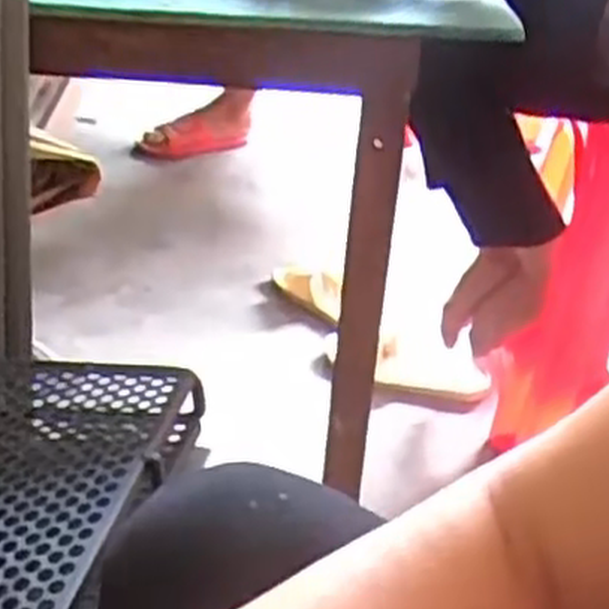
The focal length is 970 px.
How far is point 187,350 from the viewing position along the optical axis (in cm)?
143.1

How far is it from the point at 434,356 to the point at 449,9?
2.135 ft

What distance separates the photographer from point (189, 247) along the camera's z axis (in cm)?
171.6

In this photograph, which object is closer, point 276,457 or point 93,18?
point 93,18

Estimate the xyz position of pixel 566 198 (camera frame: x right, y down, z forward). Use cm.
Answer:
(37.1, -15.1, 136.6)

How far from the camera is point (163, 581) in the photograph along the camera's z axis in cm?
43.3

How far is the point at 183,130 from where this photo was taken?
2027 millimetres

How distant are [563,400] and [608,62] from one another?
0.40 m

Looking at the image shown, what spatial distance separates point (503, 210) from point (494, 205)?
0.053 feet

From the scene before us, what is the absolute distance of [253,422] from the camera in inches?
55.88

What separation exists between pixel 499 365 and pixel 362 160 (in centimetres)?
57.0

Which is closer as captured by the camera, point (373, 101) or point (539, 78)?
point (373, 101)

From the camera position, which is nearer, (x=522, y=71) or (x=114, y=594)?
(x=114, y=594)

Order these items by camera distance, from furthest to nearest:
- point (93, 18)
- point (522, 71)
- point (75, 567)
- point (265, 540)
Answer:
point (522, 71), point (93, 18), point (75, 567), point (265, 540)

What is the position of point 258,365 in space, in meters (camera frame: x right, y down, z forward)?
(-0.067, 0.089, 1.422)

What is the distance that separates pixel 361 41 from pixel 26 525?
1.362ft

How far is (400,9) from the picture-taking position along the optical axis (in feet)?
2.44

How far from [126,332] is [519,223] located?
582mm

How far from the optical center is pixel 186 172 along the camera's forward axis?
2.01 m

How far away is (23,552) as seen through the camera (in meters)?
0.49

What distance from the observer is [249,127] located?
6.770 ft

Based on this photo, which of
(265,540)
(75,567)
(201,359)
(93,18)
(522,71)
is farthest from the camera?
(201,359)

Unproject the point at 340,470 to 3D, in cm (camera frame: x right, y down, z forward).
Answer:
(3.6, 16.5, 97.6)
